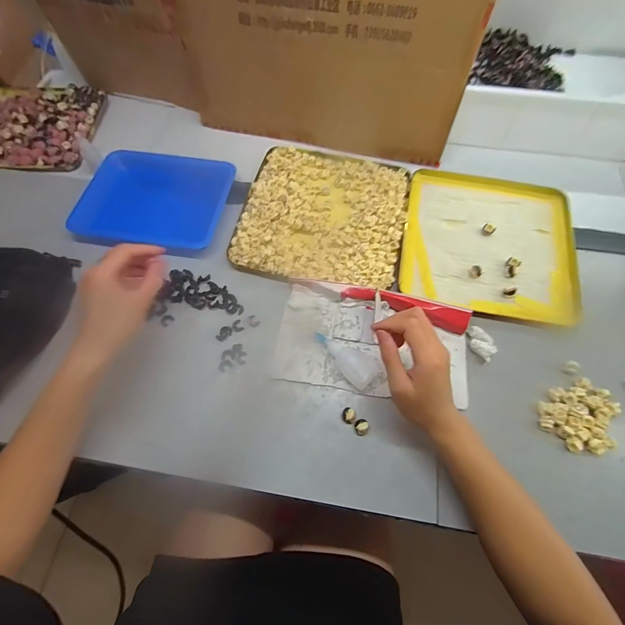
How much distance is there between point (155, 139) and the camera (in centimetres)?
63.2

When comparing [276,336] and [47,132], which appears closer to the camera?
[276,336]

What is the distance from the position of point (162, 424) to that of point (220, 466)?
0.270ft

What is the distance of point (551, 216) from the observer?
494mm

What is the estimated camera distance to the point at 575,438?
372 mm

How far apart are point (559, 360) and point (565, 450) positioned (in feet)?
0.35

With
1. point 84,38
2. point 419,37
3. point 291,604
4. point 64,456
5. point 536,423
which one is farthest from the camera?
point 84,38

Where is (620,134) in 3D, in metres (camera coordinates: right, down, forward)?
(0.480, -0.276, 0.520)

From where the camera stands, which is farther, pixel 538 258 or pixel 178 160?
pixel 178 160

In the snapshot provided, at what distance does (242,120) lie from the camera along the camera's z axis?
57.8 centimetres

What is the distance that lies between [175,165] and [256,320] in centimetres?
33.3

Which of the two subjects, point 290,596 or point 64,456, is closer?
point 64,456

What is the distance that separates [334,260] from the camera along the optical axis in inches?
18.57

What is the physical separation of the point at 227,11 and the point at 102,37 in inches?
9.53

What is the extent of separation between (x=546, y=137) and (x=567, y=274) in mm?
243

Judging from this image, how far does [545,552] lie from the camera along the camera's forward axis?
290 mm

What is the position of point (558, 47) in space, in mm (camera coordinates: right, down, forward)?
(497, -537, 676)

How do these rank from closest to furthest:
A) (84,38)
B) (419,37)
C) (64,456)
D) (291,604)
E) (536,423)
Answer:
(64,456), (536,423), (419,37), (291,604), (84,38)

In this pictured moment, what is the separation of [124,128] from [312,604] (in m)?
0.86

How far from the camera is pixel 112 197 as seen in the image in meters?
0.53

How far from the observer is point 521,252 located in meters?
0.48

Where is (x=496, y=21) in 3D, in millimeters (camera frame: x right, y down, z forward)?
(360, -571, 654)

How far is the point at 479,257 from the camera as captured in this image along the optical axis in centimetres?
48.7
